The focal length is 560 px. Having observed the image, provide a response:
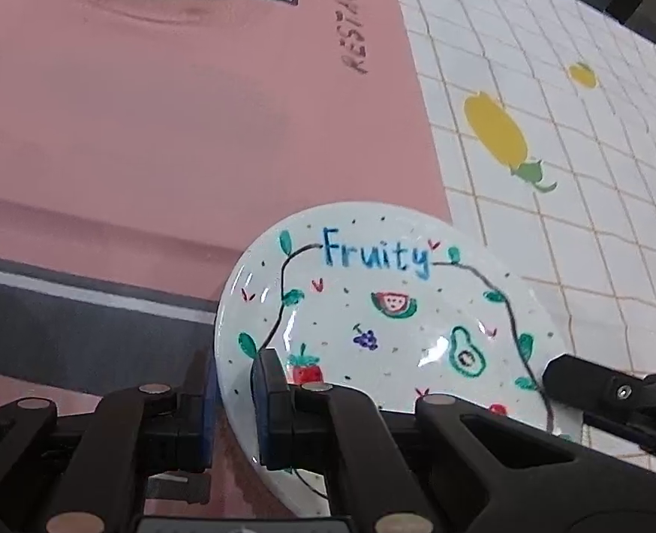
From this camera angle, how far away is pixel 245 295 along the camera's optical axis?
0.183 meters

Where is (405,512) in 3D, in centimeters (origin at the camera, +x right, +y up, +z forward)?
(1.1, -3.1, 6.7)

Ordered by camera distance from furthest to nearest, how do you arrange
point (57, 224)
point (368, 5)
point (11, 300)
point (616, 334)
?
point (368, 5)
point (616, 334)
point (57, 224)
point (11, 300)

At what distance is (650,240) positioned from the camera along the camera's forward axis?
0.358 m

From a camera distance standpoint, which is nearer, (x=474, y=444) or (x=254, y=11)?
(x=474, y=444)

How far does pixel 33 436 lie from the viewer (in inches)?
3.06

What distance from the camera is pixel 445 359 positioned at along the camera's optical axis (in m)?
0.211

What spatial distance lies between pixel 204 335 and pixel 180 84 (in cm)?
13.3

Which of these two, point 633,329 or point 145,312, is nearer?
point 145,312

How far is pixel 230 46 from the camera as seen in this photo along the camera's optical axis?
11.36 inches

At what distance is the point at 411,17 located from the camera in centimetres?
38.2

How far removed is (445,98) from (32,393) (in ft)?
0.945

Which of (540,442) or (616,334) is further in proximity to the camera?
(616,334)

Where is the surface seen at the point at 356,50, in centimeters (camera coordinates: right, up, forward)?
(2.1, 13.3, 33.1)

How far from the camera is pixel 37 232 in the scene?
0.192 meters

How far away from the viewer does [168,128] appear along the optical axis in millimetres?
242

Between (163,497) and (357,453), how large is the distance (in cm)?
10.8

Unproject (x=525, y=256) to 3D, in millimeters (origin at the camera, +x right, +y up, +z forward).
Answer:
(107, 4, 291)

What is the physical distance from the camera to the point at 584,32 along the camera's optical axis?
52.6cm

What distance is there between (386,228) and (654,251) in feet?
0.811

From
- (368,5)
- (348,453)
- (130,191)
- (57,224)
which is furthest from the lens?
(368,5)

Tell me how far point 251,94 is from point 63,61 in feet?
0.320

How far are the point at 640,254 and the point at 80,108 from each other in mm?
353
